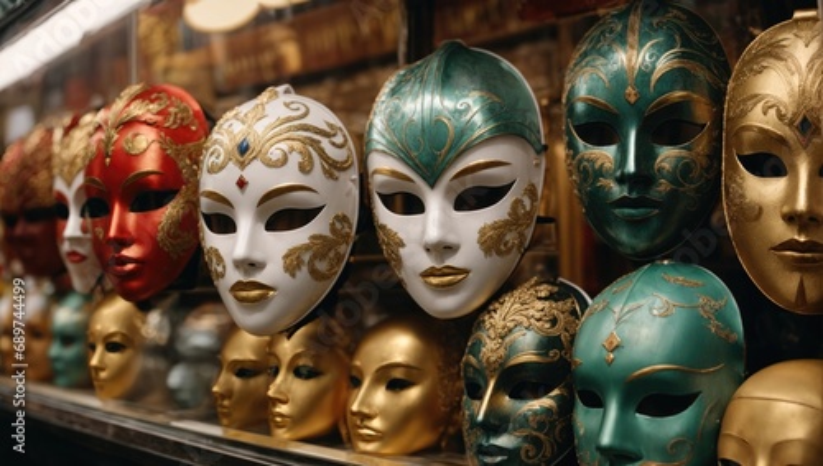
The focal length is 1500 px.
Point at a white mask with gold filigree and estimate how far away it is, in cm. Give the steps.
Position in the image: (275, 208)
Opposite edges: (269, 333), (285, 86)
Span in pixels = sqrt((285 - 269)^2 + (333 - 86)^2) = 248 px
True span: about 23.6 cm
Depth = focal length * true span / span in pixels = 1500 * 23.6 / 248 = 142.7 cm
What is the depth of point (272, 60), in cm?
195.3
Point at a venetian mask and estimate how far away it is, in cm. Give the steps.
Position in the image: (455, 177)
Opposite edges: (448, 315), (461, 45)
Span in pixels = sqrt((461 - 448)^2 + (315 - 45)^2) = 270 px
True span: about 24.1 cm
Depth = focal length * true span / span in pixels = 1500 * 24.1 / 270 = 133.9 cm
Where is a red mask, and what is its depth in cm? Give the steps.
Position in the image: (145, 188)
Opposite edges: (135, 300), (153, 86)
Span in pixels = sqrt((153 - 135)^2 + (300 - 86)^2) = 215 px
True span: about 22.5 cm
Depth = focal length * true span / span in pixels = 1500 * 22.5 / 215 = 157.0 cm
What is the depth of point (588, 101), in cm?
126.9
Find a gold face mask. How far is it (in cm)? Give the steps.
Position in the image: (400, 389)
Opposite edges: (390, 453), (412, 318)
Span in pixels = sqrt((412 - 390)^2 + (453 - 318)^2) = 137 px
True span: about 12.5 cm
Depth = focal length * true span / span in pixels = 1500 * 12.5 / 137 = 136.9 cm
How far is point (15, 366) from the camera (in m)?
1.894
